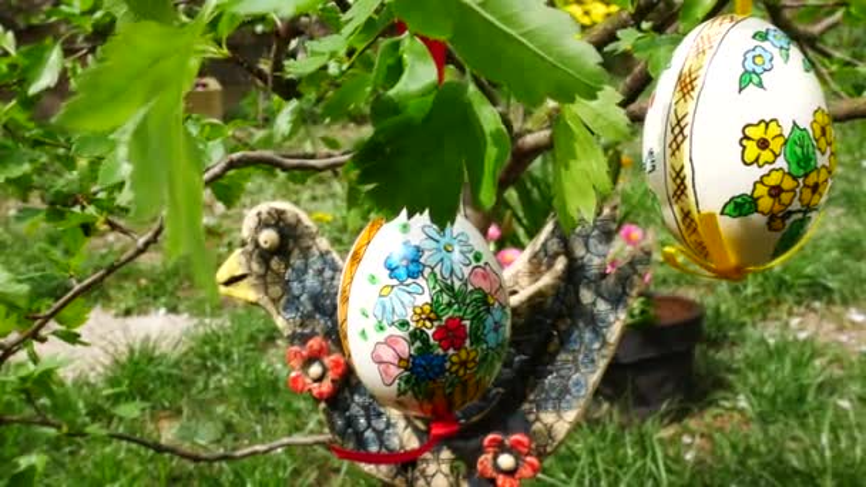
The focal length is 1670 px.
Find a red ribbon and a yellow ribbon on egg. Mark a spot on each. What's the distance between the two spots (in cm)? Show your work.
Red ribbon: pixel (402, 456), depth ≈ 49.3 cm
Yellow ribbon on egg: pixel (722, 252), depth ≈ 39.9 cm
Difference in the image plane ≈ 9.9 cm
Depth difference = 49.3 − 39.9 = 9.4 cm
Straight-line distance = √(difference in the image plane² + depth difference²) = √(9.9² + 9.4²) = 13.7 cm
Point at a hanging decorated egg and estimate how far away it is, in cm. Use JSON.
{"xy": [738, 147], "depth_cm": 39.1}
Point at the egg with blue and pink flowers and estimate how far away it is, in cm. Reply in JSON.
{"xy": [423, 313], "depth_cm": 42.9}
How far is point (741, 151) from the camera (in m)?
0.391
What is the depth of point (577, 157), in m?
0.326
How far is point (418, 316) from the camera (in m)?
0.429
